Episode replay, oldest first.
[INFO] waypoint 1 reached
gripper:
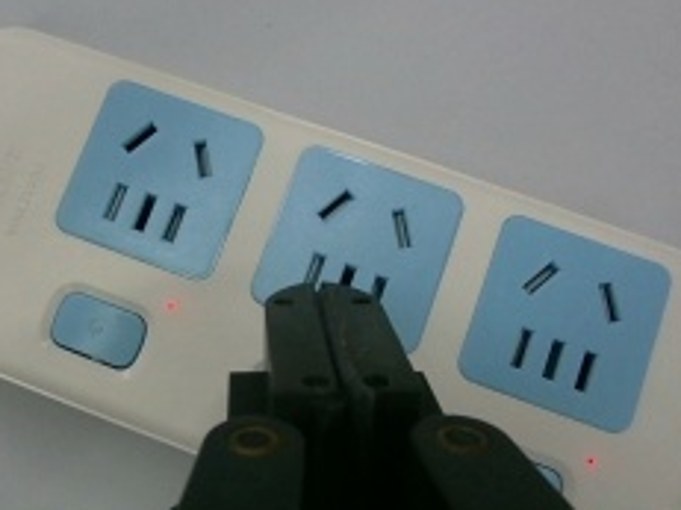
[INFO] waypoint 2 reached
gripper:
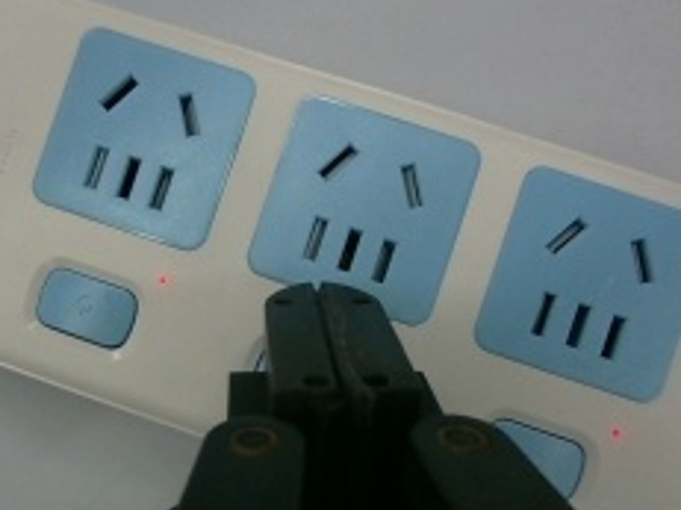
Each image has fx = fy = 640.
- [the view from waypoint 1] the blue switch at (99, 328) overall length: 18 millimeters
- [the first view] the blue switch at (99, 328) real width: 11 millimeters
